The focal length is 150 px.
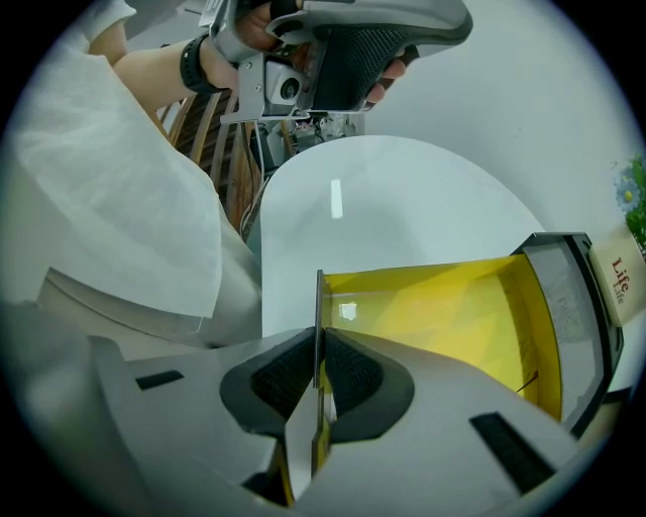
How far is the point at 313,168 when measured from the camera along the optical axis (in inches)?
11.70

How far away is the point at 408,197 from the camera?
21.7 centimetres

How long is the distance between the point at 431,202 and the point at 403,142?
275 mm

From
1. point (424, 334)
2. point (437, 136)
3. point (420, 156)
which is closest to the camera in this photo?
point (424, 334)

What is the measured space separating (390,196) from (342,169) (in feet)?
0.395

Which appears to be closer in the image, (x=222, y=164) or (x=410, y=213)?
(x=410, y=213)

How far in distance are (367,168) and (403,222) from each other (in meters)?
0.157

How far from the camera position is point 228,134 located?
0.944 metres

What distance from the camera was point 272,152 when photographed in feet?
4.717

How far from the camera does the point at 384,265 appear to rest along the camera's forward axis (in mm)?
164

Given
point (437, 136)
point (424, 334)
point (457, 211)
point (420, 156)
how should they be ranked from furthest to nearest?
point (437, 136), point (420, 156), point (457, 211), point (424, 334)

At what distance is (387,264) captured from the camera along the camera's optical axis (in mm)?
164

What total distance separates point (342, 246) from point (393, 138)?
16.53 inches

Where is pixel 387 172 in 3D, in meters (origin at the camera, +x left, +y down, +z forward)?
(-0.124, -0.166, 0.260)

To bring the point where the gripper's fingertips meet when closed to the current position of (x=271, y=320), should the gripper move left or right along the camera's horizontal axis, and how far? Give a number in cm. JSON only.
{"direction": "left", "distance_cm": 4.7}

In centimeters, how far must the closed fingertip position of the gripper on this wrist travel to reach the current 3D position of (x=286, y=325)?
5.1

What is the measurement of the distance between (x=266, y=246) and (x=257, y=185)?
4.759ft

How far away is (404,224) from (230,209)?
1217 mm

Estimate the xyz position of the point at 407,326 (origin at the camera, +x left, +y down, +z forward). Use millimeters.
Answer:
(-89, 73, 140)

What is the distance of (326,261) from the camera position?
177 mm

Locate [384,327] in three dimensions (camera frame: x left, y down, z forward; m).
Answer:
(-0.062, 0.071, 0.141)

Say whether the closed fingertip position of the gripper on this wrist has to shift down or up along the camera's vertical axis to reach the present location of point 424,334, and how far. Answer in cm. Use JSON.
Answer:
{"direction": "down", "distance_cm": 3.0}

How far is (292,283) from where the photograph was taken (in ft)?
0.553

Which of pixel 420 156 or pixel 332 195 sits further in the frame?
pixel 420 156

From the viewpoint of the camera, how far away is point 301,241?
0.197 meters

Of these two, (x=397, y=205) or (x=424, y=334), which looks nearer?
(x=424, y=334)

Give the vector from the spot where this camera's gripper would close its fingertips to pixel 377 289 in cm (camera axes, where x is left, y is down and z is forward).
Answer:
(-6.3, -2.0, 4.5)
